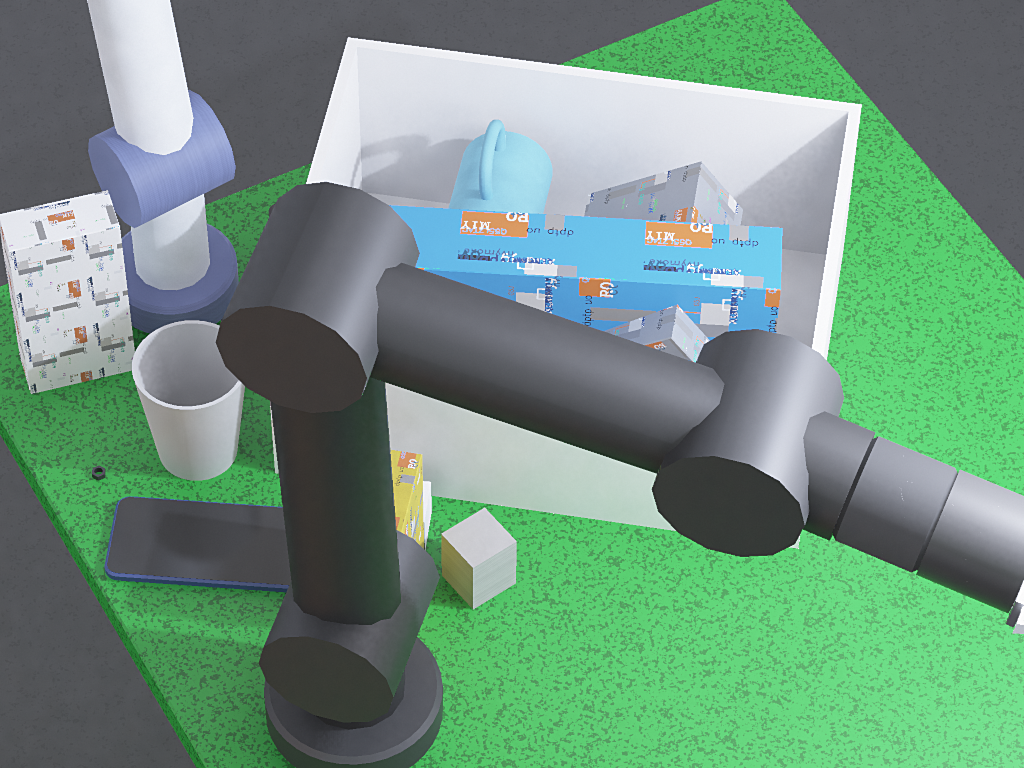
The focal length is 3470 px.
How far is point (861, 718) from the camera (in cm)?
249.8
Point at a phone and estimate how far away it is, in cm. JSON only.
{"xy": [199, 544], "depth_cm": 258.1}
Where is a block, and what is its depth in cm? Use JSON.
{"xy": [478, 558], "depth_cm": 252.1}
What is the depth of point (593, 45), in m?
3.878
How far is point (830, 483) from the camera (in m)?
2.126
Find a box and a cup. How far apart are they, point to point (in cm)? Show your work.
Box: pixel (68, 291), depth ≈ 260.3 cm
Cup: pixel (189, 399), depth ≈ 264.6 cm
Gap across the image ≈ 11.9 cm
Depth gap = 264.6 − 260.3 = 4.3 cm
Total distance = √(gap across the image² + depth gap²) = √(11.9² + 4.3²) = 12.7 cm
